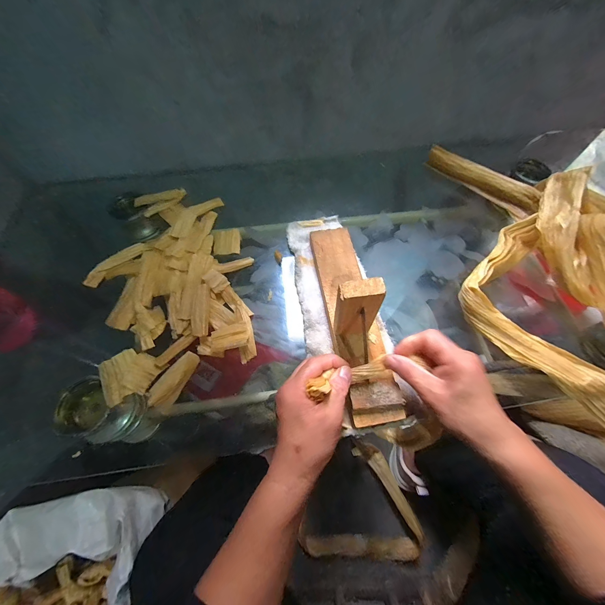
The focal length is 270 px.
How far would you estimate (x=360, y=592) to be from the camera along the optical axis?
0.569m

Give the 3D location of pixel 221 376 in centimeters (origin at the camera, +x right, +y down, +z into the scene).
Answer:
(-17.6, 16.1, 58.0)

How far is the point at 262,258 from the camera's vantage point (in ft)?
1.361

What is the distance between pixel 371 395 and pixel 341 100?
1.553 ft

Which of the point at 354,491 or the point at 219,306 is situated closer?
the point at 219,306

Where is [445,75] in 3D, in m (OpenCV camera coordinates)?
(0.243, -0.386, 0.455)

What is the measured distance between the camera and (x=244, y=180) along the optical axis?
1.747ft

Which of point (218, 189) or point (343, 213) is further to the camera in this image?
point (343, 213)

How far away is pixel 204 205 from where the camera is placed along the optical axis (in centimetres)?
45.7

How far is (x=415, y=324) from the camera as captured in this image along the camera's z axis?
0.652 meters

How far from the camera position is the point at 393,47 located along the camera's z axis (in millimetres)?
402

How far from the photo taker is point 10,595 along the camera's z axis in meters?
0.337

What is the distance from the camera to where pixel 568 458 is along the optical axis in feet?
1.069

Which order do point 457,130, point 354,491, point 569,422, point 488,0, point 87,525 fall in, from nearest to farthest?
1. point 87,525
2. point 488,0
3. point 569,422
4. point 457,130
5. point 354,491

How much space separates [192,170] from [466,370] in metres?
0.549

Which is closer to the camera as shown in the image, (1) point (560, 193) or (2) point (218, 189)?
(1) point (560, 193)

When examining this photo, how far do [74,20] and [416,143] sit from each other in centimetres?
56.1

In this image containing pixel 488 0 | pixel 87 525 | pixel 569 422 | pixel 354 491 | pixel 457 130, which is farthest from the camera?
pixel 354 491

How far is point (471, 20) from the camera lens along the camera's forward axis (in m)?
0.393

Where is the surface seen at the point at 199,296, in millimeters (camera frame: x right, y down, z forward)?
(-141, -9, 366)

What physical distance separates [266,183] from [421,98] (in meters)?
0.318

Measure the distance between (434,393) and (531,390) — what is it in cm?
40.7

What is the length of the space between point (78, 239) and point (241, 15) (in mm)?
476
